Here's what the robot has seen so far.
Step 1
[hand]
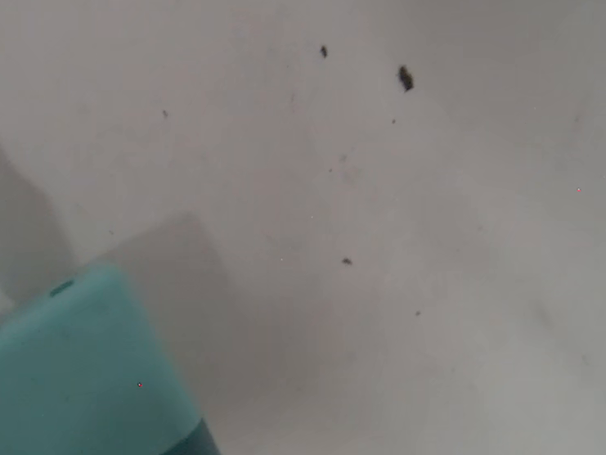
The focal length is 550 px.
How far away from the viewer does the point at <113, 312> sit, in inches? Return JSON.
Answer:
{"result_in": 3.8}
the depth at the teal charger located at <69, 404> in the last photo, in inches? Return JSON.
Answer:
{"result_in": 3.6}
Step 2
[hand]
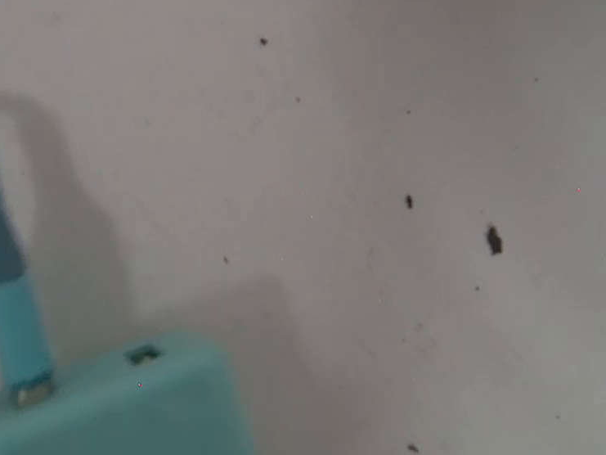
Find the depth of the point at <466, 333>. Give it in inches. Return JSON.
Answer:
{"result_in": 5.3}
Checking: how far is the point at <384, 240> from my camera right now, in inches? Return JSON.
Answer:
{"result_in": 5.0}
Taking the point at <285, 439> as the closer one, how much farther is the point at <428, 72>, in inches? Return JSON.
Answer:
{"result_in": 0.9}
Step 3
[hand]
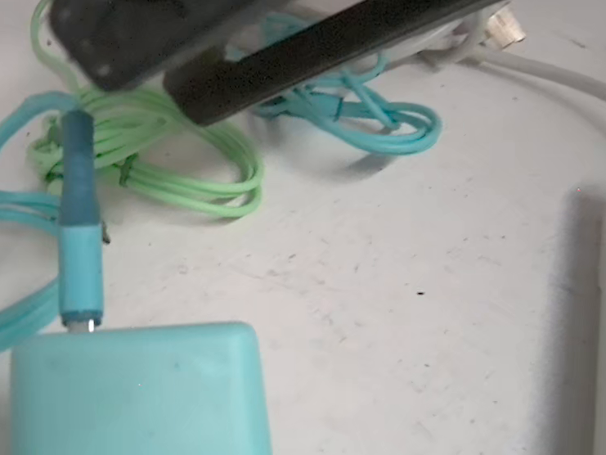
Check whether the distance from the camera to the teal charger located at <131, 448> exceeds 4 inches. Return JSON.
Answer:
{"result": false}
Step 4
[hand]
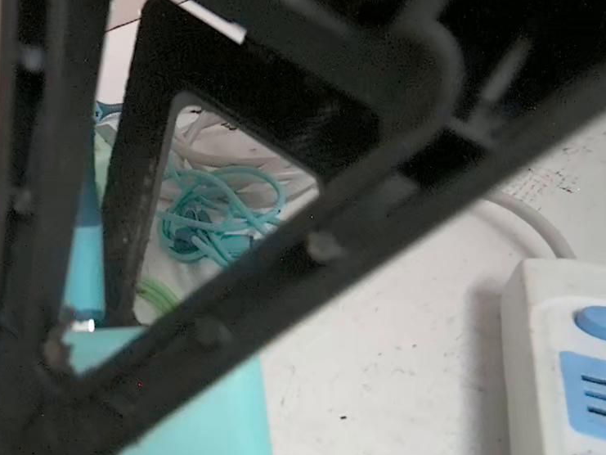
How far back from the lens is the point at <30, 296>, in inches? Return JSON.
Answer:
{"result_in": 2.3}
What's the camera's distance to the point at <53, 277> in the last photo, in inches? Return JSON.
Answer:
{"result_in": 2.4}
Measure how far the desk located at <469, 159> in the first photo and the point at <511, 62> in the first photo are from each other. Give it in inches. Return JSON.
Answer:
{"result_in": 1.1}
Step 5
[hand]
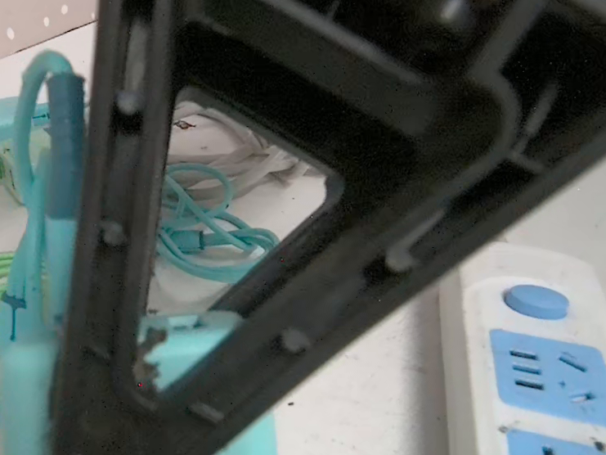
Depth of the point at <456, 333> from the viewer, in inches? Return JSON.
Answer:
{"result_in": 9.3}
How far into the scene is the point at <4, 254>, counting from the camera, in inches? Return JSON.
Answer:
{"result_in": 9.7}
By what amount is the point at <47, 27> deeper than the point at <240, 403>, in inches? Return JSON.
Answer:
{"result_in": 20.2}
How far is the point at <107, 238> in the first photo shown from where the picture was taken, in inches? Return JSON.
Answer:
{"result_in": 4.7}
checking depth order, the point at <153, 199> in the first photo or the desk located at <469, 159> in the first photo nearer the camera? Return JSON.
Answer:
{"result": "point at <153, 199> in the first photo"}
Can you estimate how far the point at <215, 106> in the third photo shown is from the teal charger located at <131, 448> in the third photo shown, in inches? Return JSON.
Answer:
{"result_in": 3.0}
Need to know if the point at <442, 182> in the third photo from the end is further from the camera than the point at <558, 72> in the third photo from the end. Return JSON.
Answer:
{"result": false}
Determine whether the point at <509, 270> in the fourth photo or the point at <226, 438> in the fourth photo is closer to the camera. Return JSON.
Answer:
{"result": "point at <226, 438> in the fourth photo"}
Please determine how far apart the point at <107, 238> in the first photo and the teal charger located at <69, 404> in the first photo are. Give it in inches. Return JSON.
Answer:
{"result_in": 1.5}
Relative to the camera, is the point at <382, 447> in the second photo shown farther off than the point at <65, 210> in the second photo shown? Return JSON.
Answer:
{"result": true}
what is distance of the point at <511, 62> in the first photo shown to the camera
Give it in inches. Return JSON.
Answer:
{"result_in": 6.7}
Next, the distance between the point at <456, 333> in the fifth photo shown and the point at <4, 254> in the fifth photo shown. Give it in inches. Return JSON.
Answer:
{"result_in": 8.1}
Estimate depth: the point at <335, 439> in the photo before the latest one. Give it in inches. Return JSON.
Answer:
{"result_in": 8.4}
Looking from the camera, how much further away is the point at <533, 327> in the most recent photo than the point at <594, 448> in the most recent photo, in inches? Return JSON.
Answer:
{"result_in": 1.6}
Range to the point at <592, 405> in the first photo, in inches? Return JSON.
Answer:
{"result_in": 6.8}
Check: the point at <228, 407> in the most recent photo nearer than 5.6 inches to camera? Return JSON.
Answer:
{"result": true}
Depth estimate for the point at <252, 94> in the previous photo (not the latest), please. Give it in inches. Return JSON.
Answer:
{"result_in": 4.5}
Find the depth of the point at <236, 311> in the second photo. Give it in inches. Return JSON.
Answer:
{"result_in": 4.3}
